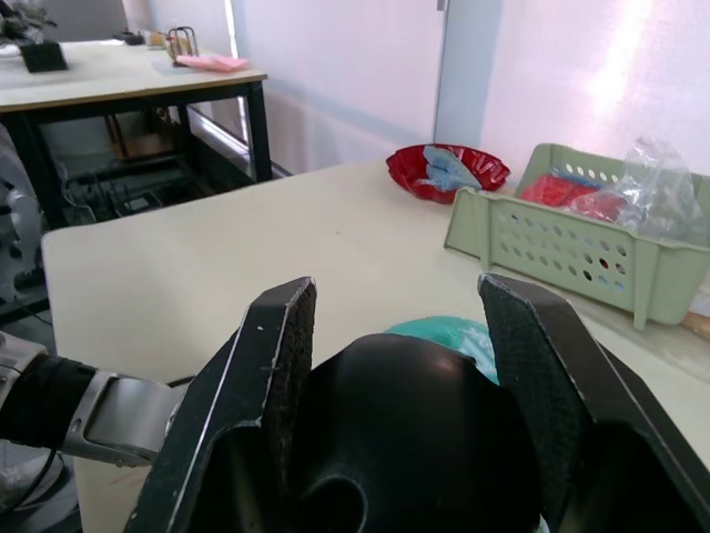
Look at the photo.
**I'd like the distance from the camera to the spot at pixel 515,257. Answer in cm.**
The camera sees the spot at pixel 515,257 at a depth of 57.9 cm.

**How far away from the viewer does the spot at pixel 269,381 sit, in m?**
The camera is separated from the spot at pixel 269,381 by 0.061 m.

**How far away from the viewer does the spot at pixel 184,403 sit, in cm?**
The spot at pixel 184,403 lies at roughly 6.1 cm from the camera.

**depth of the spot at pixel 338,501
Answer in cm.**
The z-distance from the camera to the spot at pixel 338,501 is 6.3 cm.

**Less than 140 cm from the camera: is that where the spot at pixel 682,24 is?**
yes

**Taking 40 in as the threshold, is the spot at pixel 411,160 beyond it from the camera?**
no

